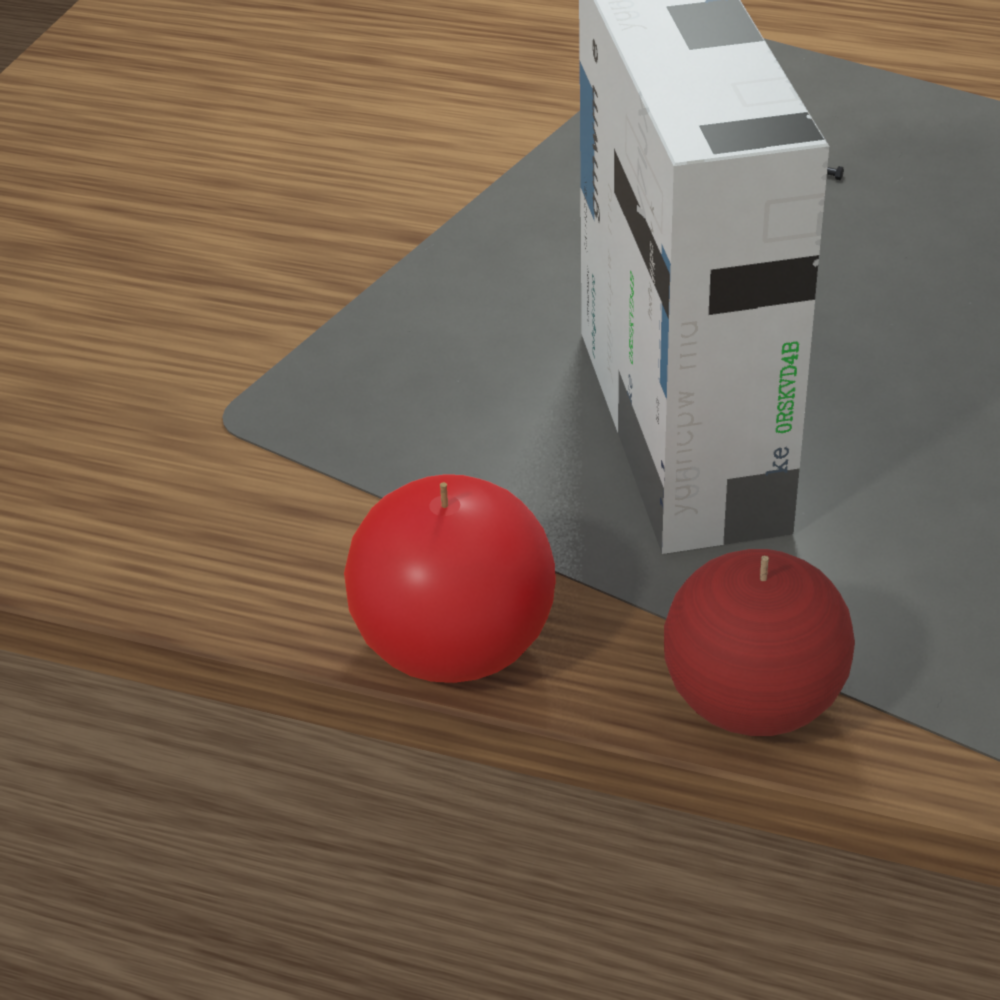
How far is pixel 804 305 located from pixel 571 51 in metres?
0.45

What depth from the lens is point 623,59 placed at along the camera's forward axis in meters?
0.72

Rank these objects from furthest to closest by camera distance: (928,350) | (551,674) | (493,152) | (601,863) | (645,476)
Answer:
(601,863), (493,152), (928,350), (645,476), (551,674)

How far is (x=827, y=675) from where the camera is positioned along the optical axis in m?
0.67

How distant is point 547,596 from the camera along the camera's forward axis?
71.1cm

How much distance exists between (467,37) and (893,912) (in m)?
1.00

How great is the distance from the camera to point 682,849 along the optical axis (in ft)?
6.03

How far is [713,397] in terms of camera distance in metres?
0.73

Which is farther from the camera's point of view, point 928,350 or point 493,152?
point 493,152

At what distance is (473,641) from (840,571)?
0.17 meters

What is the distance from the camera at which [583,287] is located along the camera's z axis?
0.88m

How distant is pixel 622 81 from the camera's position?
28.51 inches

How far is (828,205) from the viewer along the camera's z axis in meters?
0.98

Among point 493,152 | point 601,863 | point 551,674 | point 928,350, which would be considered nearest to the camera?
point 551,674

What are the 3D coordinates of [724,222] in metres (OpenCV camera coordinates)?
(0.081, -0.100, 0.679)

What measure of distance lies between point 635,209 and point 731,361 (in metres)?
0.07

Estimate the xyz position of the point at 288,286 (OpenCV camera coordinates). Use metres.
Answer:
(-0.105, -0.106, 0.941)

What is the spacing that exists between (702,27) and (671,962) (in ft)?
3.87

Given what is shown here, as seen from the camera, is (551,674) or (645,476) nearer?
(551,674)

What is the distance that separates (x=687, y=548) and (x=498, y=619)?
12.2cm

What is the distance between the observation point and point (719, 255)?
2.259 ft

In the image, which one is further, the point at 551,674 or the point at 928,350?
the point at 928,350

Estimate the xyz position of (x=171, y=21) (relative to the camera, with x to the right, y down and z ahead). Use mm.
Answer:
(-202, -294, 1159)
